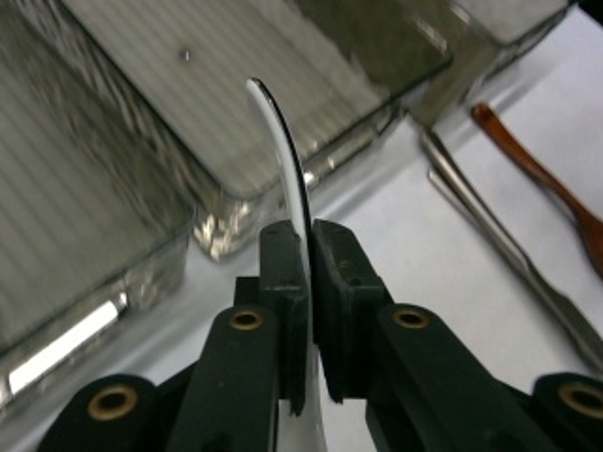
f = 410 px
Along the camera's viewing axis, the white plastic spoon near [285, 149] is 4.1 inches out.
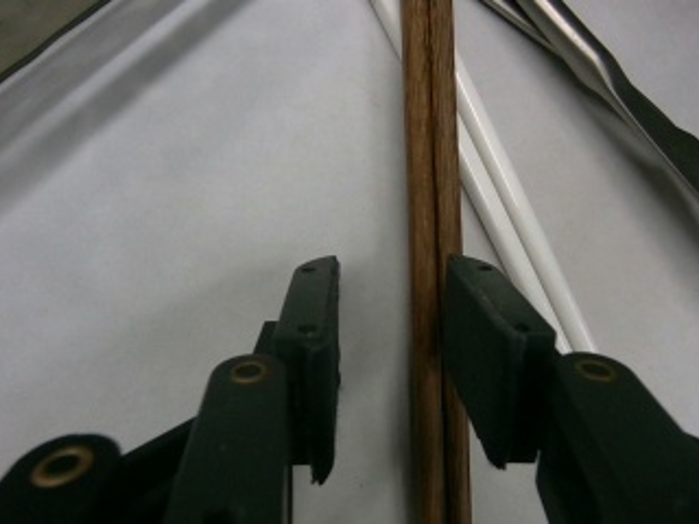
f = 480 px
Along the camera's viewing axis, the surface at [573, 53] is 5.6 inches out.
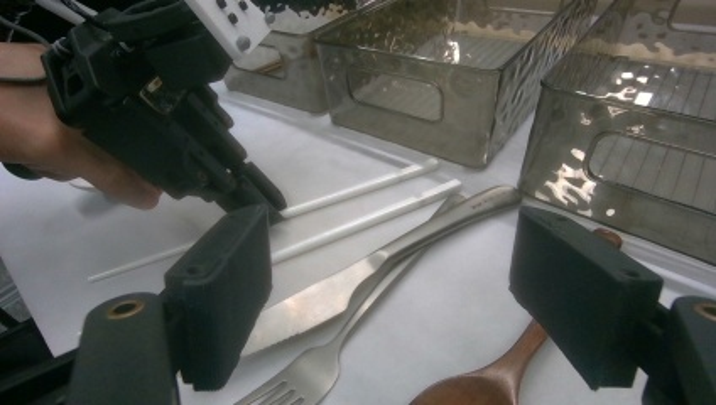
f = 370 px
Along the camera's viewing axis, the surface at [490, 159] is 10.6 inches out.
